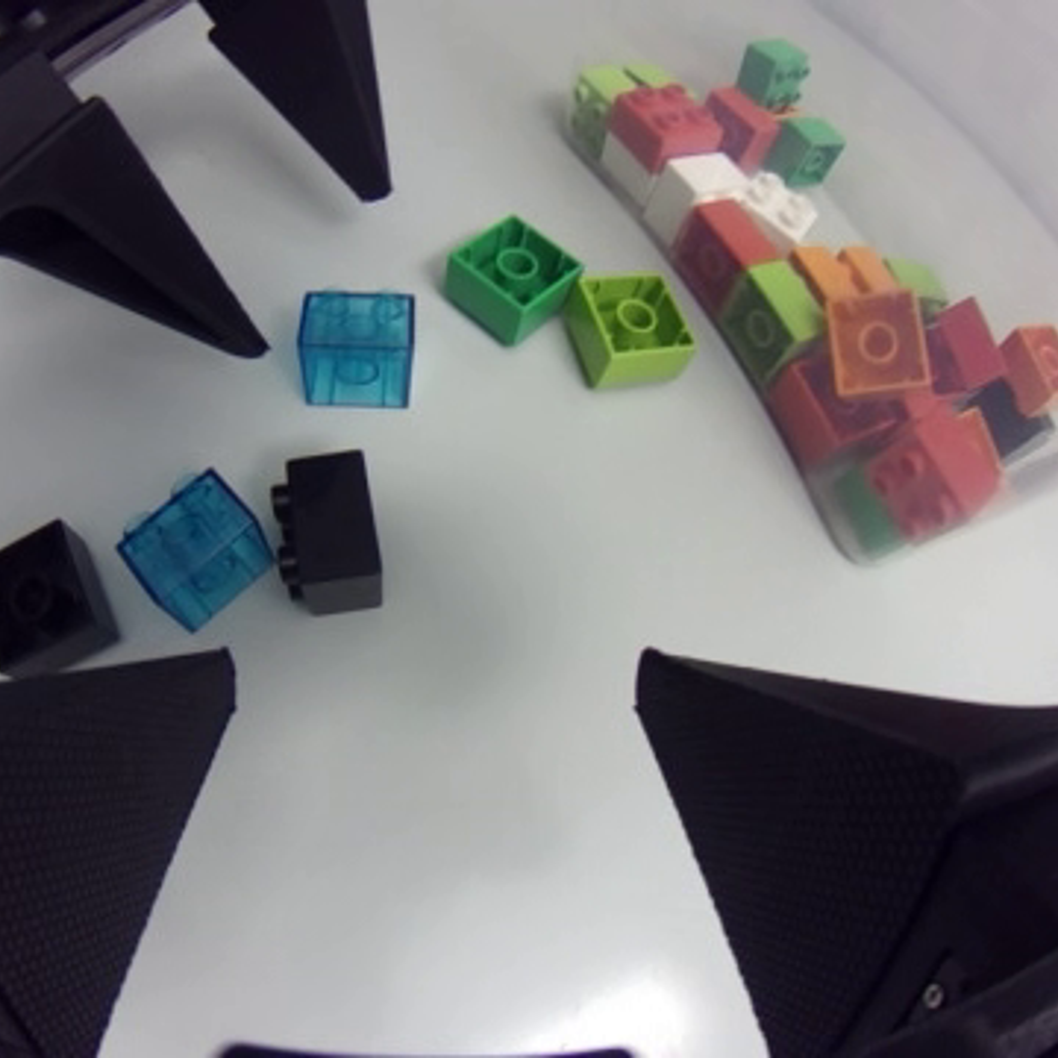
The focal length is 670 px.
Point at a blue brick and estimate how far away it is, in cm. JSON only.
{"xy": [360, 348], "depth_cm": 17.9}
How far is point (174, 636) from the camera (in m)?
0.17
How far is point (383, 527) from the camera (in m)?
0.19
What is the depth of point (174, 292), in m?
0.13
